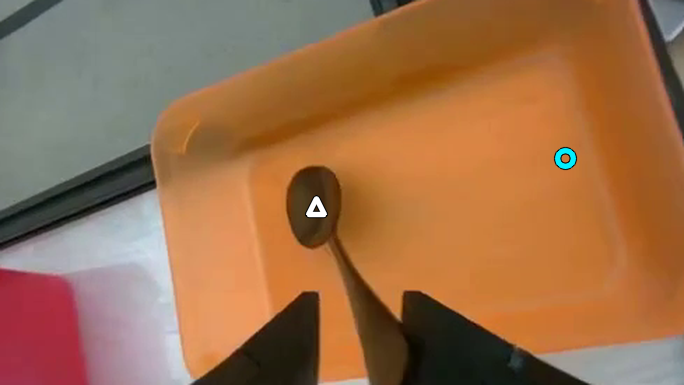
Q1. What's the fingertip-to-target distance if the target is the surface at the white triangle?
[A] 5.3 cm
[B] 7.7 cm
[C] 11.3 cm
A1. C

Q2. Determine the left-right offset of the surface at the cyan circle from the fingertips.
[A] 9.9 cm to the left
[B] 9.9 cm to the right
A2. B

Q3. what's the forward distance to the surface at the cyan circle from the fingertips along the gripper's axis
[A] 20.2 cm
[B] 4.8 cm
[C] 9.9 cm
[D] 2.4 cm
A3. C

